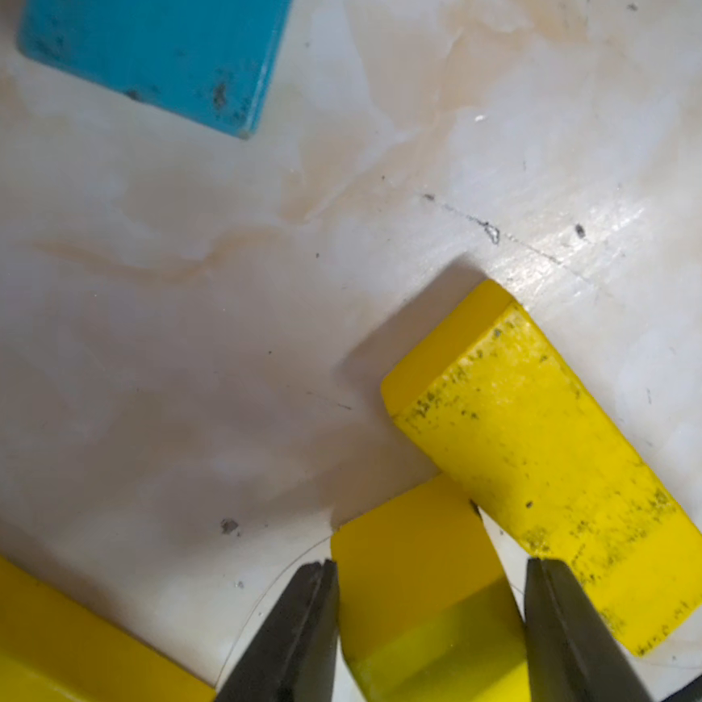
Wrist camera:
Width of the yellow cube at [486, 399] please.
2.9 cm
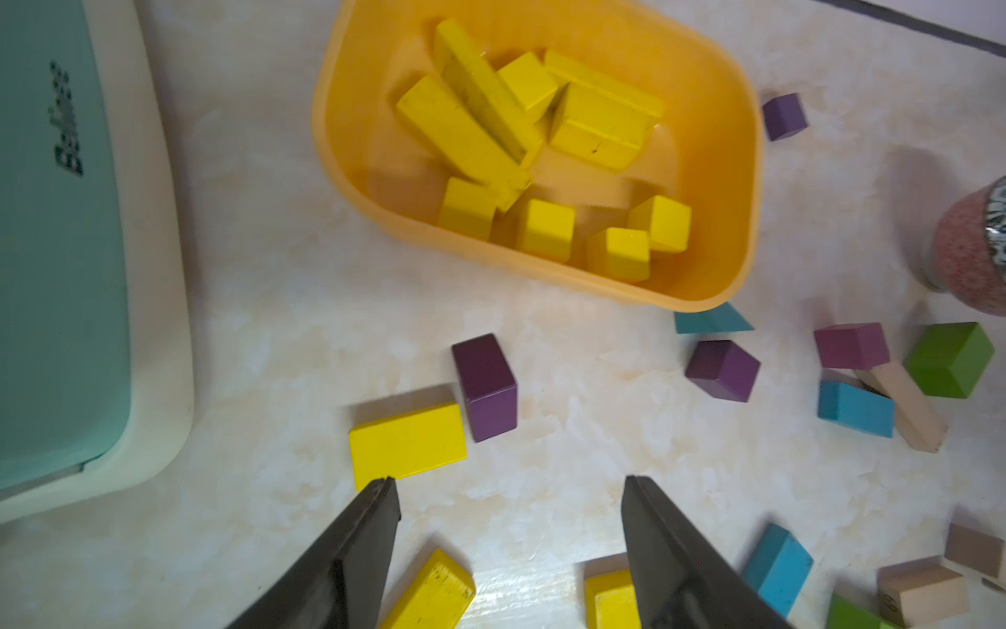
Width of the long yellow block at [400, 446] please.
3.1 cm
